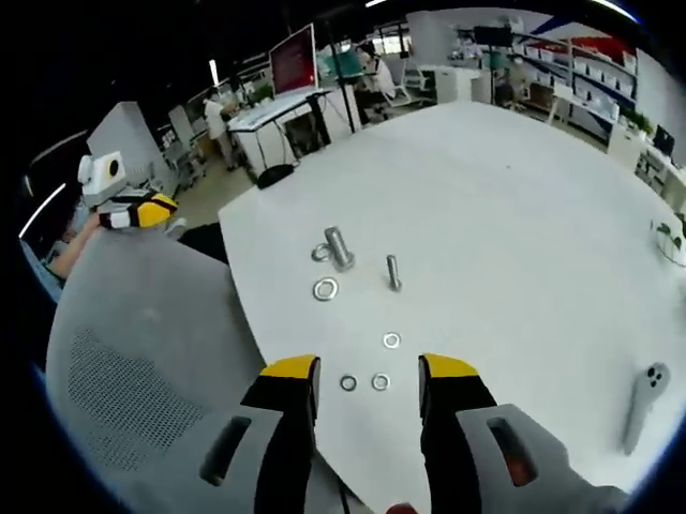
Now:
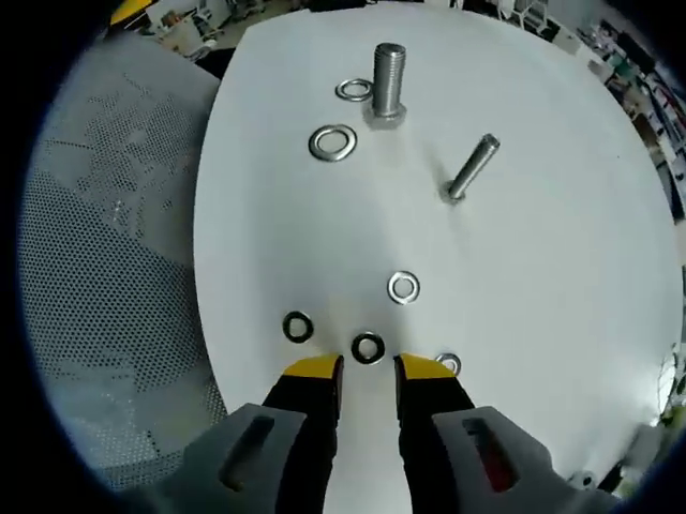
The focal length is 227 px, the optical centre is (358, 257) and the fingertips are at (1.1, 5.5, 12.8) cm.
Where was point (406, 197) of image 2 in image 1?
[374, 299]
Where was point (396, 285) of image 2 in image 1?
[387, 341]
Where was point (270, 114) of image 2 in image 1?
[280, 284]
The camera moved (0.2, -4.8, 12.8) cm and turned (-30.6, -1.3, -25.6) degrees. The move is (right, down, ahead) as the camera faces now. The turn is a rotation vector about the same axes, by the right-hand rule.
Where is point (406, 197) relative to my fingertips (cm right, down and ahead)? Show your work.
Match in image 1: (374, 299)
Lens distortion: too large to triangulate
Depth by eye: about 14.3 cm
Right of the camera: about 3.2 cm
Down from the camera: about -3.9 cm
Offset = (right, down, depth) - fingertips = (3.2, -3.9, 14.3) - (1.1, 5.5, 12.8) = (2.1, -9.4, 1.5) cm
Is that point where the fingertips would close? no
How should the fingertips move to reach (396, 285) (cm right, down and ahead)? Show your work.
Match in image 1: (387, 341)
Lens distortion: too large to triangulate
Depth by eye: about 13.3 cm
Right of the camera = (x - centre x) * depth / focal length = (396 - 358) * 13.3 / 227 = 2.2 cm
Down from the camera = (y - centre y) * depth / focal length = (285 - 257) * 13.3 / 227 = 1.6 cm
Offset = (right, down, depth) - fingertips = (2.2, 1.6, 13.3) - (1.1, 5.5, 12.8) = (1.1, -3.9, 0.5) cm
Is that point where the fingertips would close? no
